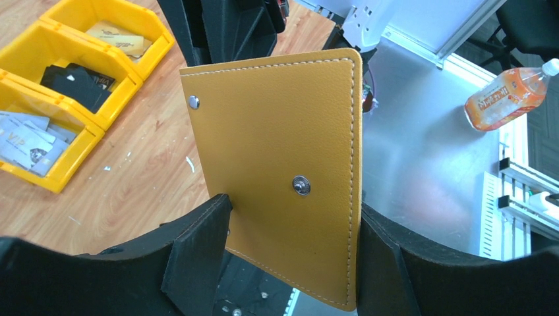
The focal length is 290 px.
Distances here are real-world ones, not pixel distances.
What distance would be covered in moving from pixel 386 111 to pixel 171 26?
0.621 meters

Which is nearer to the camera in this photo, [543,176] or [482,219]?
[482,219]

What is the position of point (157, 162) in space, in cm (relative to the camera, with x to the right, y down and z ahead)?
(-22.6, 0.4, 50.5)

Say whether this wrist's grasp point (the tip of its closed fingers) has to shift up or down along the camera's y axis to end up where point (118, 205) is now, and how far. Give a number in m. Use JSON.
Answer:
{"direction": "down", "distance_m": 0.054}

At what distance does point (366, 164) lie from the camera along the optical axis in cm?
61.1

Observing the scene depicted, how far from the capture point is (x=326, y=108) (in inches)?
3.82

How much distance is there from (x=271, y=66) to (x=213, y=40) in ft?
0.199

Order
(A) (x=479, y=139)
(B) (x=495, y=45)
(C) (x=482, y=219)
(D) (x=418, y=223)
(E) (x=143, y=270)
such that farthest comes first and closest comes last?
(B) (x=495, y=45) > (A) (x=479, y=139) > (C) (x=482, y=219) > (D) (x=418, y=223) > (E) (x=143, y=270)

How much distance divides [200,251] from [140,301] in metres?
0.039

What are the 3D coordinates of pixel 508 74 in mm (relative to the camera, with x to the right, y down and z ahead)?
(505, -196, 634)

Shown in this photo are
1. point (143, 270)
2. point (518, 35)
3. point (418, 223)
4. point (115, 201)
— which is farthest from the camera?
point (518, 35)

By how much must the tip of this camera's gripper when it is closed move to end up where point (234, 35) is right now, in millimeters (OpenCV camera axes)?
(-27, -89, 10)

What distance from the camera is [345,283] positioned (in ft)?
0.379

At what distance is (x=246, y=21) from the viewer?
0.553 feet

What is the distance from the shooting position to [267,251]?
14.1 centimetres

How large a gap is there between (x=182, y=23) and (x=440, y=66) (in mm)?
850

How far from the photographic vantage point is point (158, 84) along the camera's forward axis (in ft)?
1.861

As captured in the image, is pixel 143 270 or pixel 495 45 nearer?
pixel 143 270

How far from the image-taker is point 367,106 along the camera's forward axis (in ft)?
2.218

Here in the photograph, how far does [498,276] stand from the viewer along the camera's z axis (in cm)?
4.2

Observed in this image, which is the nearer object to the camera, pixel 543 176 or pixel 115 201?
pixel 115 201

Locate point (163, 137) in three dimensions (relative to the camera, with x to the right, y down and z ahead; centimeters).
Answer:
(-22.4, -4.3, 52.6)

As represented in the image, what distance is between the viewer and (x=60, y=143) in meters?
0.448

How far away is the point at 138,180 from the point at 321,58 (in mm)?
477

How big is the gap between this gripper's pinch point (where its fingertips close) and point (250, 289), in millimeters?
365

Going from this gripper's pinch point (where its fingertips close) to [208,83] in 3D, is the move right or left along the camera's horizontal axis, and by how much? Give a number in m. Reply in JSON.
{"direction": "left", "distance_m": 0.033}

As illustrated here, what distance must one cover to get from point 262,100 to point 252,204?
5.1cm
